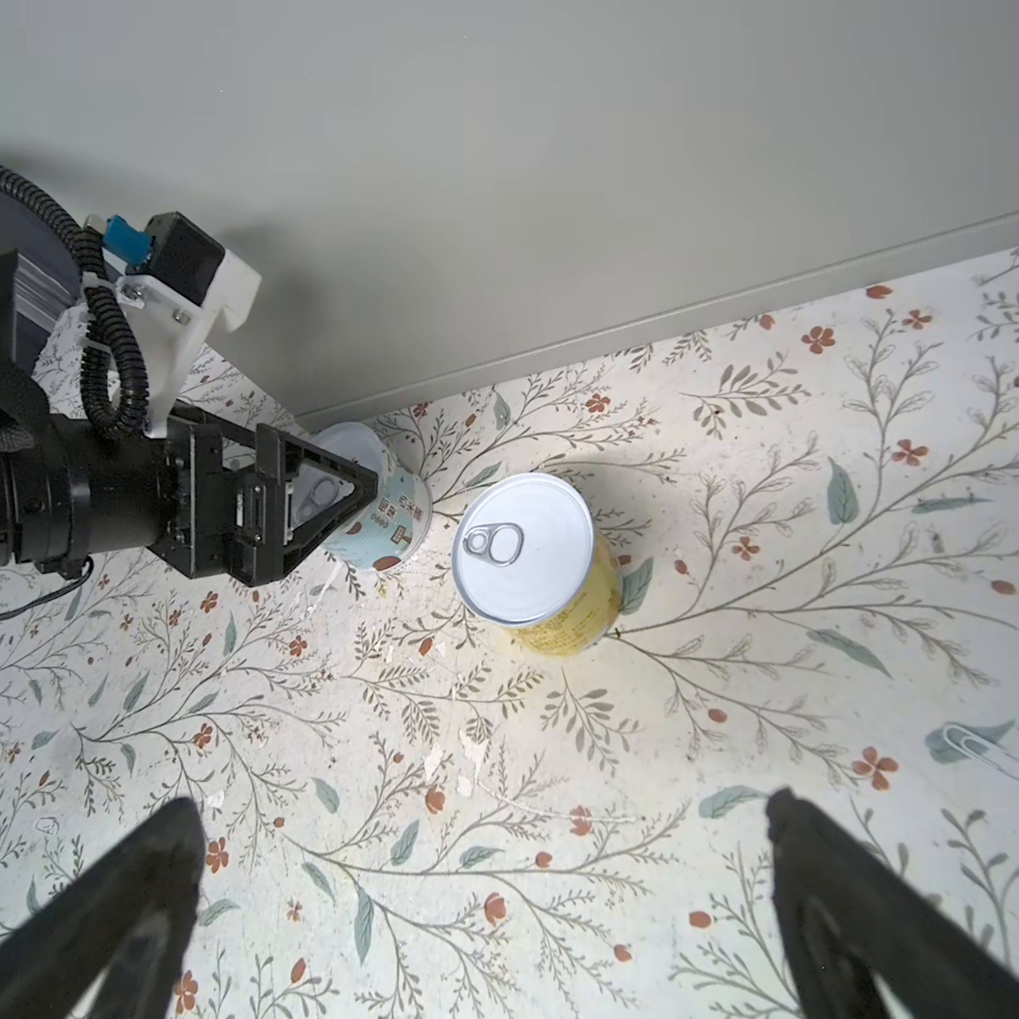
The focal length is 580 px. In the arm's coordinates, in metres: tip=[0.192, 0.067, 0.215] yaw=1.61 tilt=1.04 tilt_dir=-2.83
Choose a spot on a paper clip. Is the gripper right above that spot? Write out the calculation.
Paper clip: at (958, 735)
Going straight down, the gripper lands at: (674, 842)
Error right in the picture ≈ 0.117 m
Error up in the picture ≈ 0.033 m
Picture right, in the arm's axes = (cos(yaw), sin(yaw)) = (cos(1.61), sin(1.61)) = (-0.039, 0.999)
Picture up, in the arm's axes = (-sin(yaw), cos(yaw)) = (-0.999, -0.039)
Move = error right · picture right + error up · picture up = 0.117 · (-0.039, 0.999) + 0.033 · (-0.999, -0.039) = (-0.038, 0.116) m
Goal = tip + move = (0.192, 0.067) + (-0.038, 0.116) = (0.154, 0.183) m
Length of the move = √((-0.038)² + 0.116²) = 0.122 m
Lined up (within 0.02 m)? 0.122 ≥ 0.02, so no
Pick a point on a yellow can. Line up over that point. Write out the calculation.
Yellow can: at (534, 567)
Going straight down, the gripper lands at: (674, 842)
Error right in the picture ≈ -0.040 m
Error up in the picture ≈ 0.108 m
Picture right, in the arm's axes = (cos(yaw), sin(yaw)) = (cos(1.61), sin(1.61)) = (-0.039, 0.999)
Picture up, in the arm's axes = (-sin(yaw), cos(yaw)) = (-0.999, -0.039)
Move = error right · picture right + error up · picture up = -0.040 · (-0.039, 0.999) + 0.108 · (-0.999, -0.039) = (-0.106, -0.044) m
Goal = tip + move = (0.192, 0.067) + (-0.106, -0.044) = (0.086, 0.023) m
Length of the move = √((-0.106)² + (-0.044)²) = 0.115 m
Lined up before moving (within 0.02 m)? 0.115 ≥ 0.02, so no
